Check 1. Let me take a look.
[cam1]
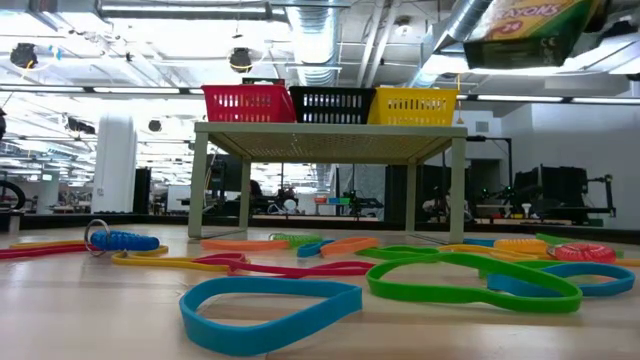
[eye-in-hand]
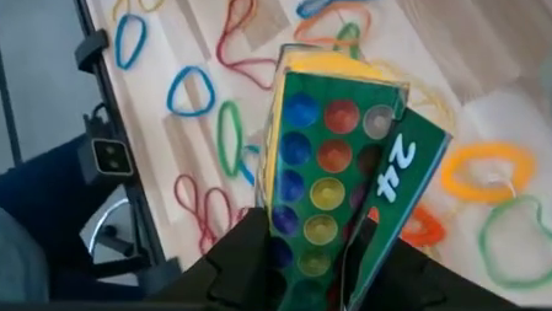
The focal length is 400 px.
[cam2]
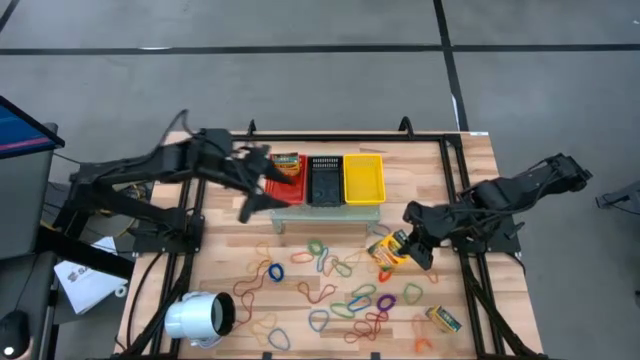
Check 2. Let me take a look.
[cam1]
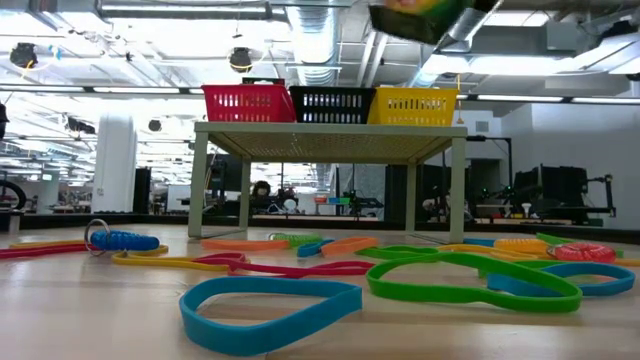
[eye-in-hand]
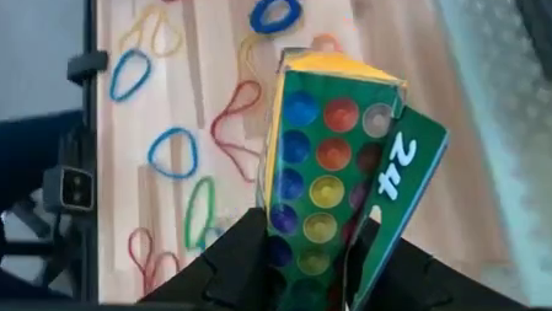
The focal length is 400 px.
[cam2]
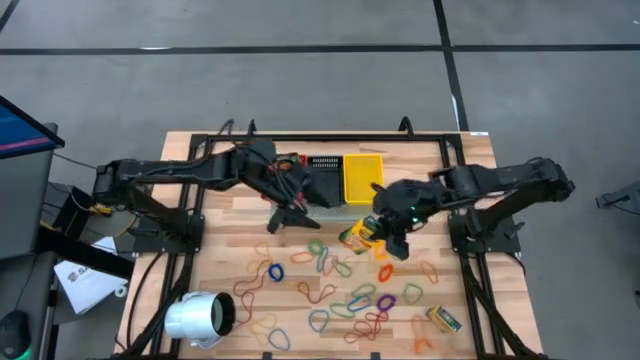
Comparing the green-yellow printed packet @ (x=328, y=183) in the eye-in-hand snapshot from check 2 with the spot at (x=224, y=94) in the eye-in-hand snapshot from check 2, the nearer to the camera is the green-yellow printed packet @ (x=328, y=183) in the eye-in-hand snapshot from check 2.
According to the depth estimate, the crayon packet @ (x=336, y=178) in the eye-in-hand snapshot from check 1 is 8cm from the camera.
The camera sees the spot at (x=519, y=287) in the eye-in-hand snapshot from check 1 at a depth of 27cm.
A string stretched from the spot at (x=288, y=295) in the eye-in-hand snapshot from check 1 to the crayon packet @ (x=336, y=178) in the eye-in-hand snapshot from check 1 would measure 3cm.
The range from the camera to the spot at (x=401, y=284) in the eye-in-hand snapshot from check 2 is 7cm.
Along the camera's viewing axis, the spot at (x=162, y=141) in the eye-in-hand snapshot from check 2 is 45cm out.
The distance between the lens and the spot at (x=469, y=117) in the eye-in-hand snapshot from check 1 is 30cm.
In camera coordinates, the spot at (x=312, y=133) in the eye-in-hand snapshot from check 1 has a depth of 8cm.
